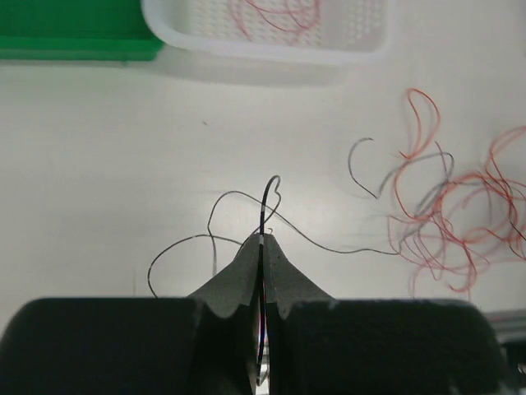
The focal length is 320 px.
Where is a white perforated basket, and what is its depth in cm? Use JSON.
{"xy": [351, 32], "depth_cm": 39.9}
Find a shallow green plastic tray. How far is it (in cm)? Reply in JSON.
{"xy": [39, 29], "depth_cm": 38.1}
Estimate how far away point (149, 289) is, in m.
0.397
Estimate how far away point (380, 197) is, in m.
0.458
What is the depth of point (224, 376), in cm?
5.0
